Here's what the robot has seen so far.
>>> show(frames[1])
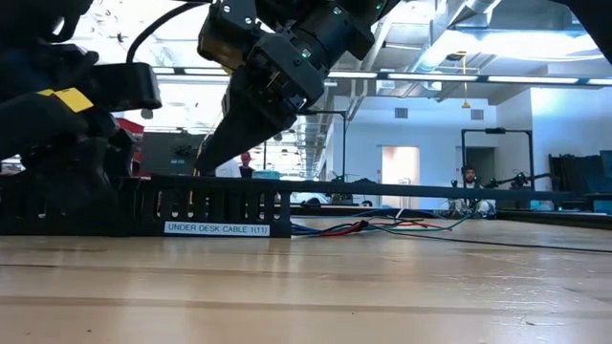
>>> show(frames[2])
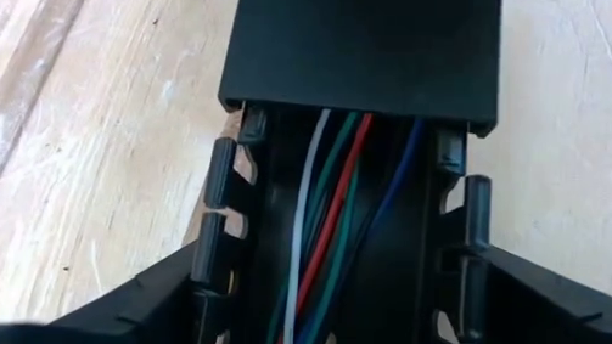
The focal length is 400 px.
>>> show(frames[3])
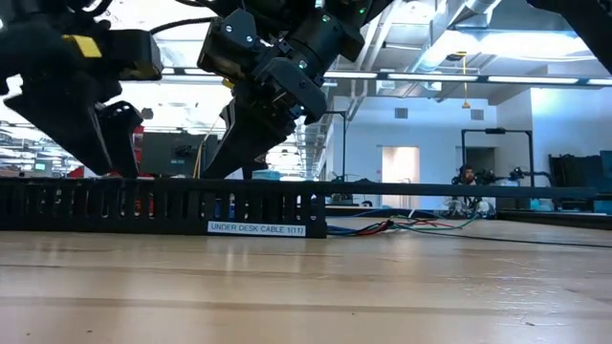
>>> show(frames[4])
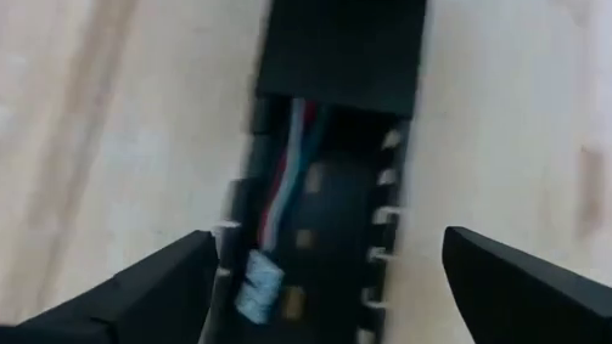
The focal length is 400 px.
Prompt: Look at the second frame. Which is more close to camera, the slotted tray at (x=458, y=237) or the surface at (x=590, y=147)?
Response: The slotted tray at (x=458, y=237)

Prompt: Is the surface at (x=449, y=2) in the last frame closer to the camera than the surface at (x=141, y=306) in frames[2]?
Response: No

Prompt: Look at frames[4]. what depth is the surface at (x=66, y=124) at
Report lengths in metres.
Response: 0.159 m

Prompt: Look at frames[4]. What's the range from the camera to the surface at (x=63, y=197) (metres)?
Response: 0.154 m

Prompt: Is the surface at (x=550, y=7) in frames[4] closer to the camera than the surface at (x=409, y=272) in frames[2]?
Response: No

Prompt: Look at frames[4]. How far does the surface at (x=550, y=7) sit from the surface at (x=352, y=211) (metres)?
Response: 0.132 m

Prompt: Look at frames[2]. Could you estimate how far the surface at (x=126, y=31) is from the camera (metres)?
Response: 0.135 m

